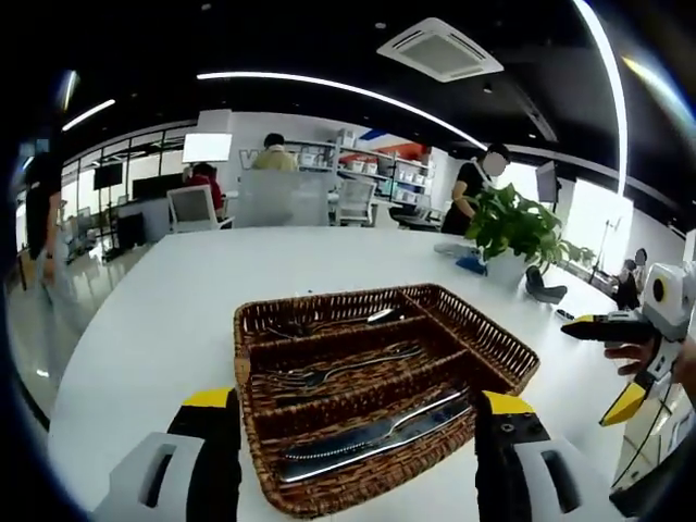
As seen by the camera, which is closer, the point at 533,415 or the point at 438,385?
the point at 533,415

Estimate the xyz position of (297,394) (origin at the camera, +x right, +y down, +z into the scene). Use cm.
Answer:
(-6.7, 12.1, 21.5)

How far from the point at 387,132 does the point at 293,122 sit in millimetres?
1981

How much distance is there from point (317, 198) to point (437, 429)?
1.103 meters

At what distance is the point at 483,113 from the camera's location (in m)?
2.850

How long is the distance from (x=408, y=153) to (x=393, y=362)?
539.3 cm

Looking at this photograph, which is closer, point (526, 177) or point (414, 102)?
point (414, 102)

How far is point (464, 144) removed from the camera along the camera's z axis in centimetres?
456.9

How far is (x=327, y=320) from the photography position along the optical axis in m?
0.337

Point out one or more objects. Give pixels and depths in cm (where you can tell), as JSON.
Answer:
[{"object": "brown wicker basket", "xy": [326, 496]}, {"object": "potted plant", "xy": [511, 223], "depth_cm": 55.0}, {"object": "white table", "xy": [141, 348]}]

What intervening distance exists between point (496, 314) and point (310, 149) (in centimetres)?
449.3

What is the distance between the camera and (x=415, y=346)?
0.319 metres

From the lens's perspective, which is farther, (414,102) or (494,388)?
(414,102)

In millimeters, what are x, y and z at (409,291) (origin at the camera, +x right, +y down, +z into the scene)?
(88, 23, 405)

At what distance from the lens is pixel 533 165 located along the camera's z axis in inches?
132.72

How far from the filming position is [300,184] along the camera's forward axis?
1047 millimetres

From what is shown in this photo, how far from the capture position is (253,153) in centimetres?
353.8

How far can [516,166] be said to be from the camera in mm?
3731
